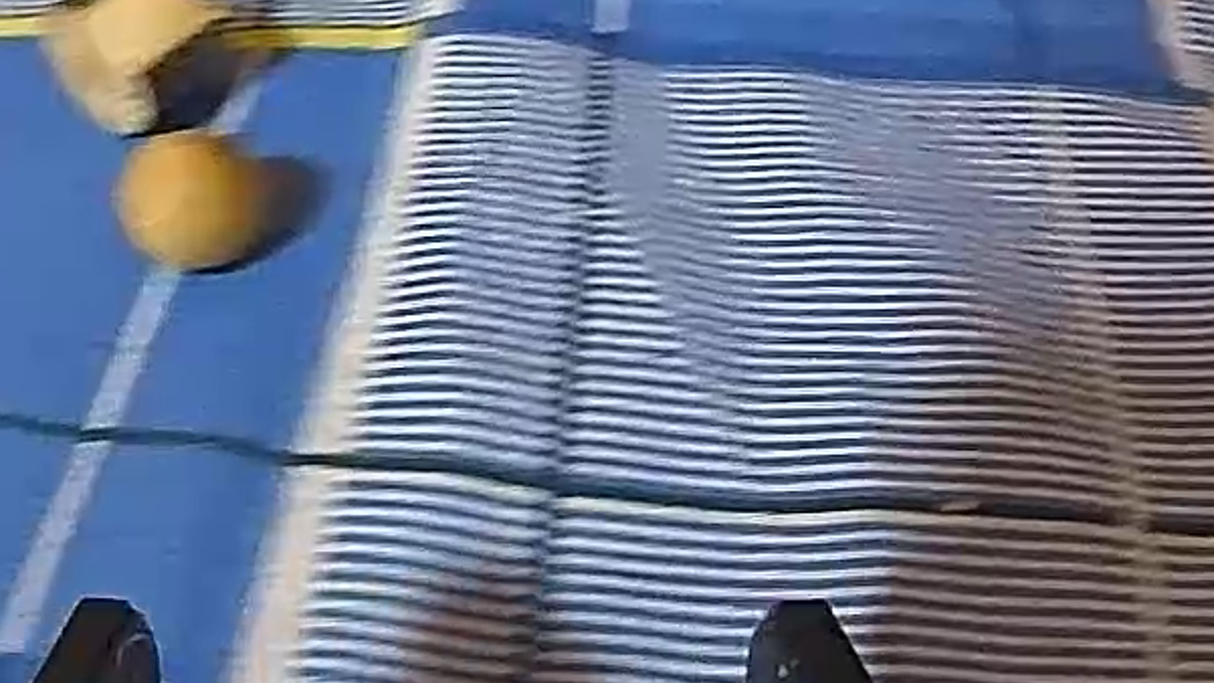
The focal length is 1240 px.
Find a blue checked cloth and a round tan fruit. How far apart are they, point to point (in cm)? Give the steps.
Blue checked cloth: at (883, 296), depth ~ 20.7 cm
Round tan fruit: at (190, 205), depth ~ 21.3 cm
Gap in the image plane ~ 12.1 cm
Depth gap = 21.3 - 20.7 = 0.6 cm
Total distance = sqrt(gap in the image plane**2 + depth gap**2) = sqrt(12.1**2 + 0.6**2) = 12.1 cm
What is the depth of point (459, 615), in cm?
17.3
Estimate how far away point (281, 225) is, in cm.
23.1
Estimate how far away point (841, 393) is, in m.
0.194
